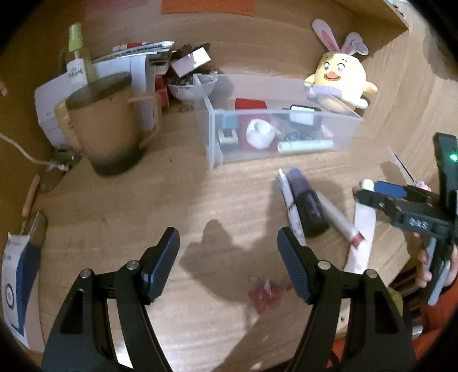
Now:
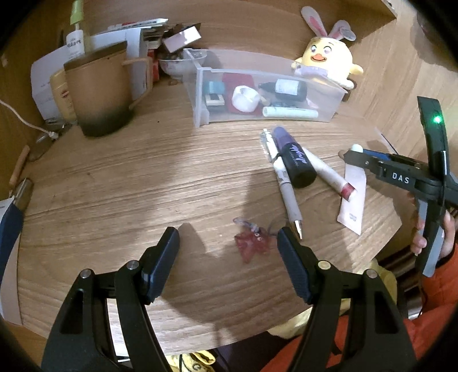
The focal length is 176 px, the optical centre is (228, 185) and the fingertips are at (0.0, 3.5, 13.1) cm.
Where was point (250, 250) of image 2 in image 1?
[261, 303]
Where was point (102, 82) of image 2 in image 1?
[108, 124]
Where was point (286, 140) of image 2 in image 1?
[302, 186]
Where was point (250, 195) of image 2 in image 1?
[264, 248]
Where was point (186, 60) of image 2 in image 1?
[196, 86]
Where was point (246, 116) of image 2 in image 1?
[260, 153]
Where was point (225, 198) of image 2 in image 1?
[240, 253]
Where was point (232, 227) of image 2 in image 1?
[246, 283]
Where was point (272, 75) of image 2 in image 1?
[286, 101]
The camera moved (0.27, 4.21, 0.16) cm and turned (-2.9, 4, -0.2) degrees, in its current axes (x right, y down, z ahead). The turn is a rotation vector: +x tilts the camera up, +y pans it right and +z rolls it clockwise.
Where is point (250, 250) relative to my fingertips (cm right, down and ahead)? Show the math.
Same point in image 1: (261, 303)
Lens distortion: too large to triangulate
Estimated depth ≈ 12.5 cm
Right of the camera ≈ 1.6 cm
Down from the camera ≈ 4.9 cm
From the fingertips = (right, down, depth) − fingertips = (1.6, 4.9, 12.5) − (0.0, 3.5, 13.1) = (1.6, 1.4, -0.6) cm
Is that point where the fingertips would close? maybe
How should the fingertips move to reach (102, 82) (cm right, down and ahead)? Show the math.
Same point in image 1: (108, 124)
Lens distortion: too large to triangulate
Estimated depth ≈ 13.4 cm
Right of the camera ≈ -14.1 cm
Down from the camera ≈ -11.5 cm
From the fingertips = (right, down, depth) − fingertips = (-14.1, -11.5, 13.4) − (0.0, 3.5, 13.1) = (-14.1, -15.0, 0.3) cm
Is that point where the fingertips would close? no
